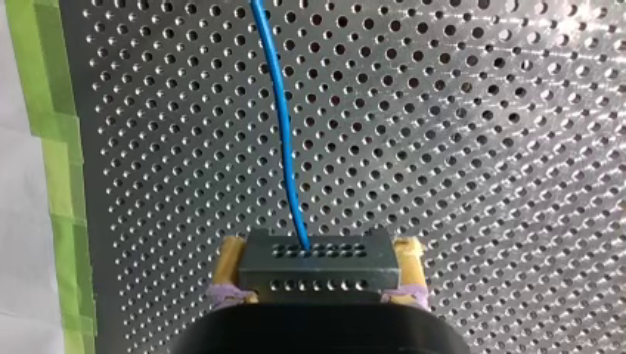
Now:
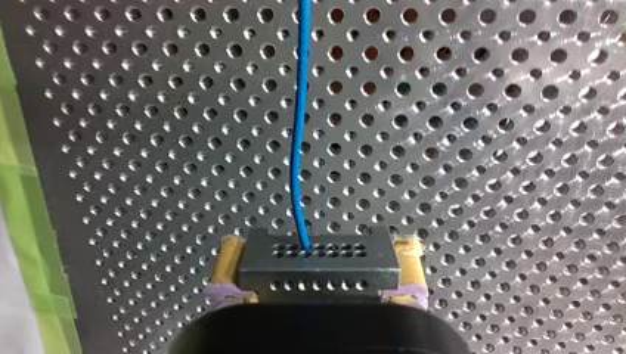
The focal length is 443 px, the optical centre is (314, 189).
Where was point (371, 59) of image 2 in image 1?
[330, 172]
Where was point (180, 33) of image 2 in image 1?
[206, 144]
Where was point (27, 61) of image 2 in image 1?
[95, 150]
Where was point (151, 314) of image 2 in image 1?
[157, 336]
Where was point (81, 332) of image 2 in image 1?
[98, 347]
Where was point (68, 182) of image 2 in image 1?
[110, 233]
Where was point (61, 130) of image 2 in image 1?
[111, 197]
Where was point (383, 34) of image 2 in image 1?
[338, 159]
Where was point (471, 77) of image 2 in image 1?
[394, 190]
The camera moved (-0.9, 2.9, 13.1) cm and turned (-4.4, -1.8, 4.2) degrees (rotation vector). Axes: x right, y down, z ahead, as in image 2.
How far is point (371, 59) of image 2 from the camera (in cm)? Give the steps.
In image 1: (330, 172)
Lens distortion: small
Corrected for the turn = (330, 172) rotated by (4.4, 1.8, -4.2) degrees = (342, 136)
Shift in y = 136 - 59 = 77 px
Pixels from centre = 136 - 189 = -53 px
Depth = (focal length * move down - pixels from centre * move ahead) / shift = (443 * 2.9 - (-53) * 13.1) / 77 = (1284.7 - (-694.3)) / 77 = 1979 / 77 = 25.7 cm
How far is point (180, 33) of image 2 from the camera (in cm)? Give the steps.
In image 1: (206, 144)
Lens distortion: small
Corrected for the turn = (206, 144) rotated by (4.4, 1.8, -4.2) degrees = (215, 117)
Shift in y = 117 - 33 = 84 px
Pixels from centre = 117 - 189 = -72 px
Depth = (focal length * move down - pixels from centre * move ahead) / shift = (443 * 2.9 - (-72) * 13.1) / 84 = (1284.7 - (-943.2)) / 84 = 2227.9 / 84 = 26.5 cm
